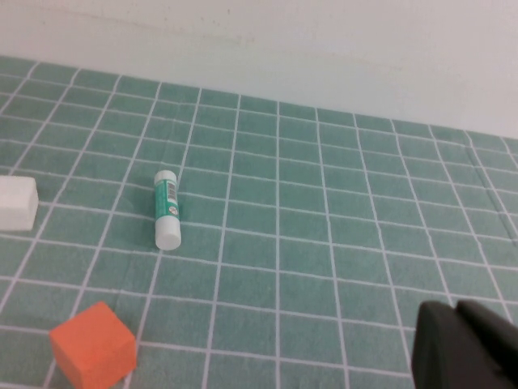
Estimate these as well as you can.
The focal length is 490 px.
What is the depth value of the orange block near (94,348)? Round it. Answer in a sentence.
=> In camera coordinates, the orange block near (94,348) has a depth of 12 in.
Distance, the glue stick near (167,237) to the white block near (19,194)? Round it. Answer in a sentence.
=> The distance separating the glue stick near (167,237) and the white block near (19,194) is roughly 5 in.
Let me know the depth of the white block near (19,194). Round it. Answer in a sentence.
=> Along the camera's viewing axis, the white block near (19,194) is 15 in out.
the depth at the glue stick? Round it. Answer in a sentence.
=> The glue stick is at a depth of 16 in.
